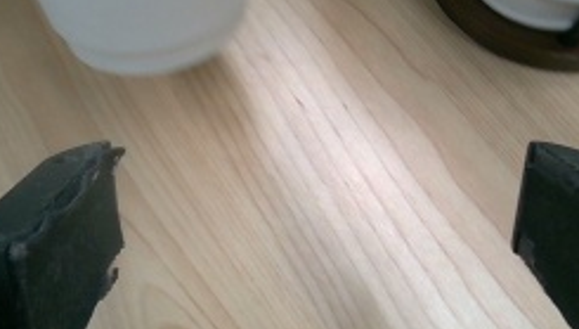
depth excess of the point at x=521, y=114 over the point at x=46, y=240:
5.0 inches
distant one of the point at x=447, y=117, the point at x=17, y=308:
the point at x=447, y=117
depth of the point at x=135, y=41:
5.7 inches
